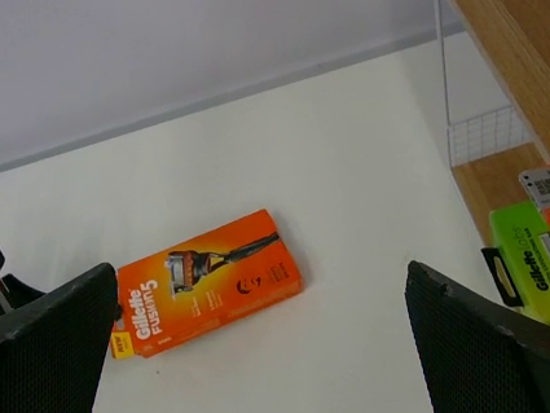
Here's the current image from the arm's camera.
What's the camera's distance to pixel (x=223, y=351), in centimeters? 51.9 cm
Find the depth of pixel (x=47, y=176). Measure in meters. 0.758 m
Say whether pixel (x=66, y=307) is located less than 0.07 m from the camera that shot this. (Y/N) N
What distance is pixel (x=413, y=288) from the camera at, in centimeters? 14.5 cm
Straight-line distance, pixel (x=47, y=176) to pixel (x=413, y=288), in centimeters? 72.7 cm
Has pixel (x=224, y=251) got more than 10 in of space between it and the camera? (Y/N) Y
